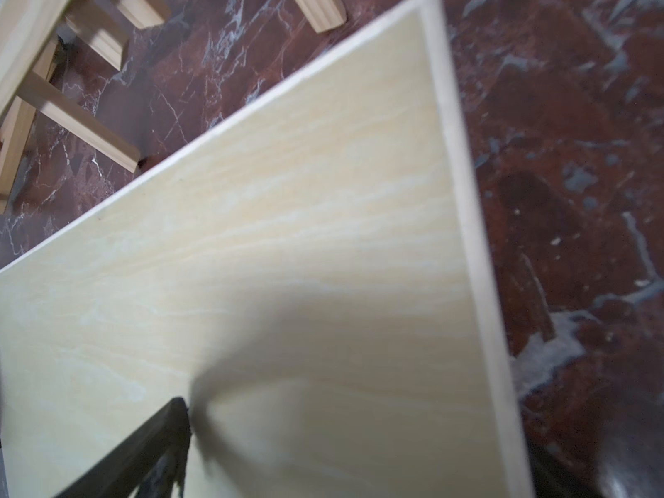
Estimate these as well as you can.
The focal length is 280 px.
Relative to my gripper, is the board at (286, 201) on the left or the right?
Left.
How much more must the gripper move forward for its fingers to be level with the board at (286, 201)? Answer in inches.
0.3 in.
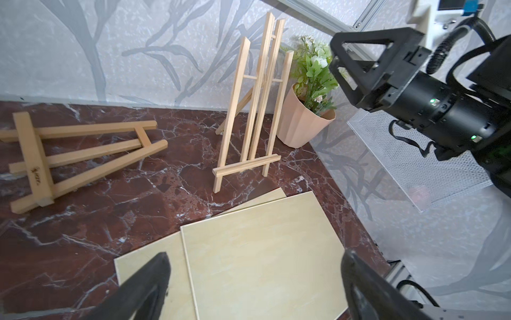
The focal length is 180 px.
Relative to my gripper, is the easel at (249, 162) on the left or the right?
Left.
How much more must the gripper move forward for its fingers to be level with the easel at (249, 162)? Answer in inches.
14.7 in.
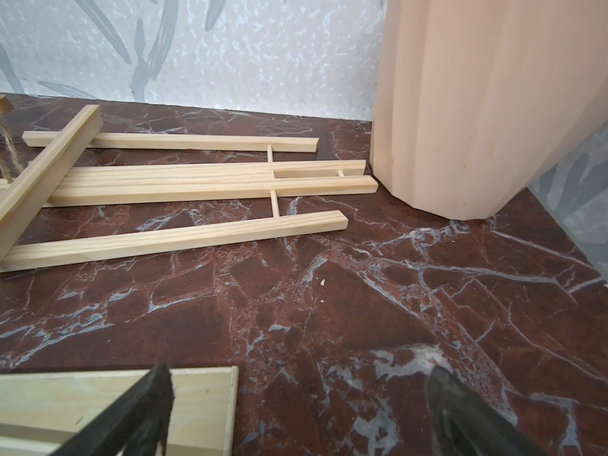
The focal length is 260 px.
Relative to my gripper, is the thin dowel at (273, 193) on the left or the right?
Left.
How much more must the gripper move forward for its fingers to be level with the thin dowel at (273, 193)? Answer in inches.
7.3 in.
